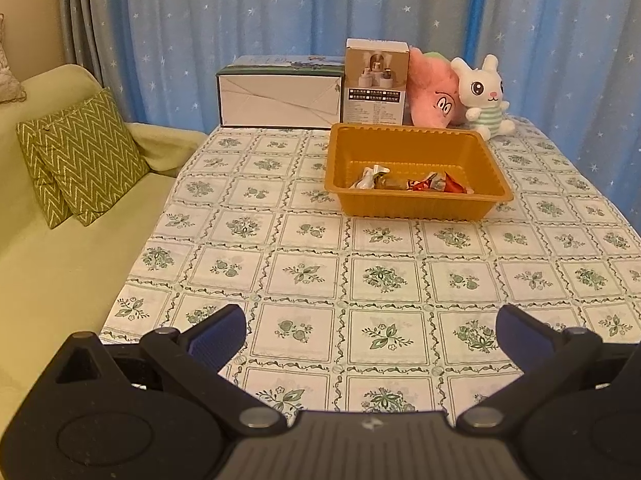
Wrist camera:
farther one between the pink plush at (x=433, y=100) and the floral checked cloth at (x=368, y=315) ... the pink plush
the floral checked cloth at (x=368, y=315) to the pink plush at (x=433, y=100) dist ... 22 inches
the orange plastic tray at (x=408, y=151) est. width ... 11 inches
